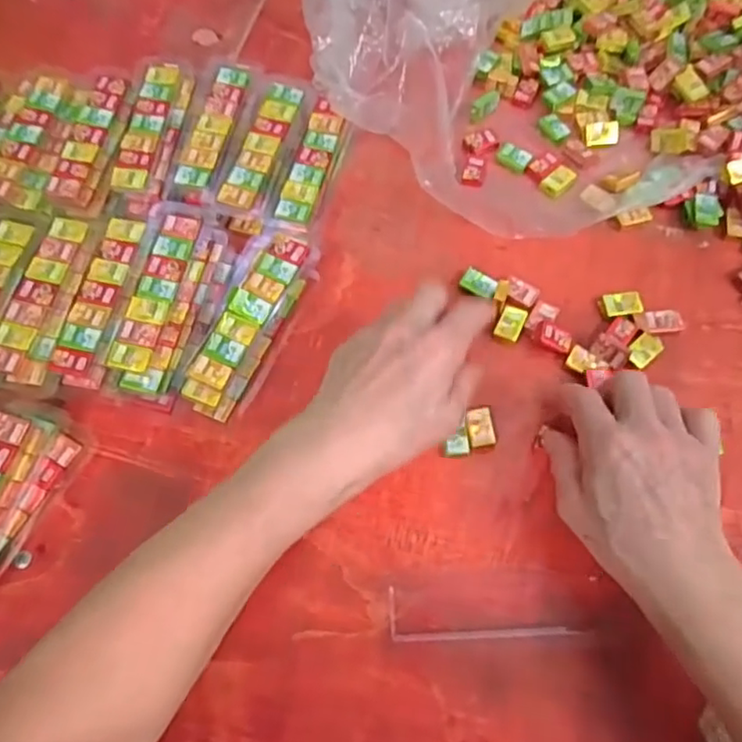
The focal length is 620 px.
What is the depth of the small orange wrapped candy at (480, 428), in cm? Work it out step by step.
Edges: (476, 408), (485, 448)
Actual span ~ 2.7 cm
Span in pixels = sqrt((485 - 476)**2 + (448 - 408)**2) = 41 px
Depth = focal length * actual span / span in pixels = 620 * 2.7 / 41 = 40.8 cm
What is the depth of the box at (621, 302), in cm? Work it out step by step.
Edges: (600, 307), (641, 301)
Actual span ~ 3.0 cm
Span in pixels = sqrt((641 - 600)**2 + (307 - 301)**2) = 41 px
Depth = focal length * actual span / span in pixels = 620 * 3.0 / 41 = 45.4 cm
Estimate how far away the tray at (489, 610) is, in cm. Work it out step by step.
Edges: (389, 615), (587, 607)
Actual span ~ 11.9 cm
Span in pixels = sqrt((587 - 389)**2 + (615 - 607)**2) = 198 px
Depth = focal length * actual span / span in pixels = 620 * 11.9 / 198 = 37.3 cm
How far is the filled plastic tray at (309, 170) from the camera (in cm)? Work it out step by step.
Edges: (329, 104), (278, 224)
Actual span ~ 10.2 cm
Span in pixels = sqrt((329 - 278)**2 + (224 - 104)**2) = 130 px
Depth = focal length * actual span / span in pixels = 620 * 10.2 / 130 = 48.6 cm
